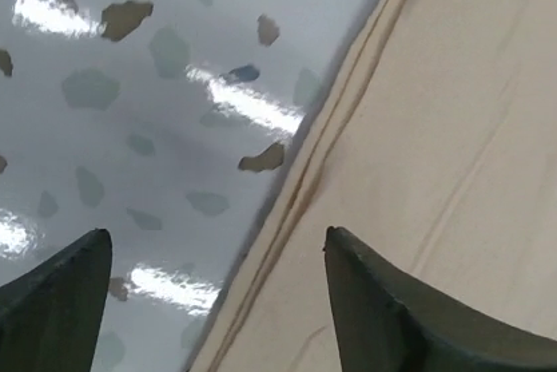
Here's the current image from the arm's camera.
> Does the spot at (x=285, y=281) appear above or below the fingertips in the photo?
In the photo, the spot at (x=285, y=281) is below the fingertips.
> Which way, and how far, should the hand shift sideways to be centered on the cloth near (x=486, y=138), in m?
About 0.112 meters to the right.
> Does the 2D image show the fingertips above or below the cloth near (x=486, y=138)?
The fingertips appear below the cloth near (x=486, y=138) in the 2D image.
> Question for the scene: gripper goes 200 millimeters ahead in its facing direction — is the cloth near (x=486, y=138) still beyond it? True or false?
false
